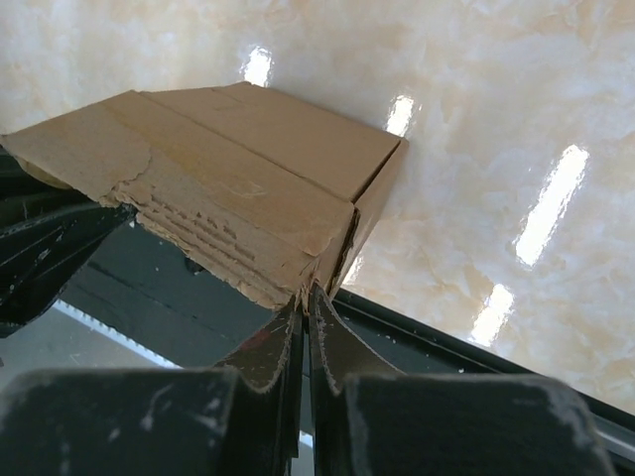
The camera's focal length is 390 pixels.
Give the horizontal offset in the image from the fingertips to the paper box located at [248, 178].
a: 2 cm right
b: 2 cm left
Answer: b
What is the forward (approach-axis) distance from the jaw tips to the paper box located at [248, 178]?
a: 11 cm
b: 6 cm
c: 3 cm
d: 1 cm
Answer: c
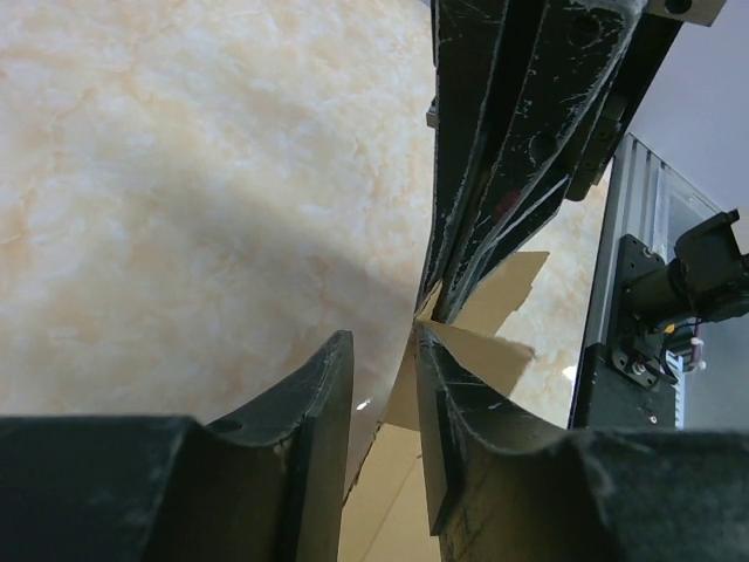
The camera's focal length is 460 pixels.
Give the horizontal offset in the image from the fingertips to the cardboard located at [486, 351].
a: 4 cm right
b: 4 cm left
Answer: a
